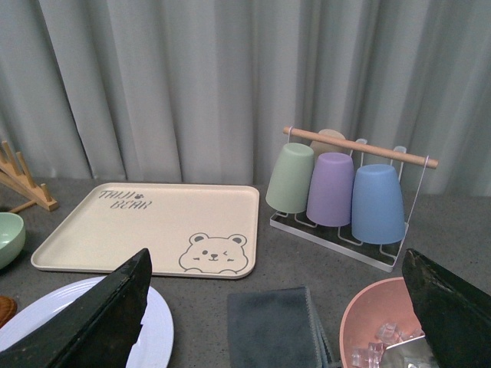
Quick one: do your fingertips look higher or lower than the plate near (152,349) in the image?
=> higher
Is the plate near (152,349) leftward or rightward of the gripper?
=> left
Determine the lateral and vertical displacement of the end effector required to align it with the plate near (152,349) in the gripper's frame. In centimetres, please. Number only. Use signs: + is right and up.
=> -12.1, -28.1
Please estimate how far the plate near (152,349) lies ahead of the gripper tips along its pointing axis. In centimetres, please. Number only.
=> 14.2
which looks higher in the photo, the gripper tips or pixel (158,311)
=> the gripper tips
